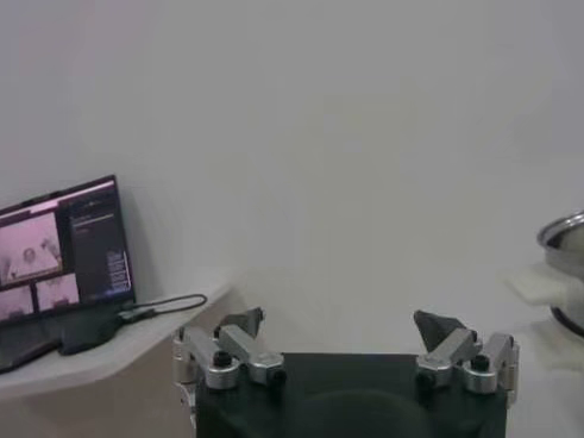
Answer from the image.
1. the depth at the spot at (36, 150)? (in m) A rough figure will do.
About 0.90 m from the camera.
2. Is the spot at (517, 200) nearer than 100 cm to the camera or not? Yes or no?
yes
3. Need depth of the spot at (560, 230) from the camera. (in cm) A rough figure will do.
I'd estimate 42 cm.
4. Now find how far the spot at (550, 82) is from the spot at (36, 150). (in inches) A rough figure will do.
Just about 40 in.
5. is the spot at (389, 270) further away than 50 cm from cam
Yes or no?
yes
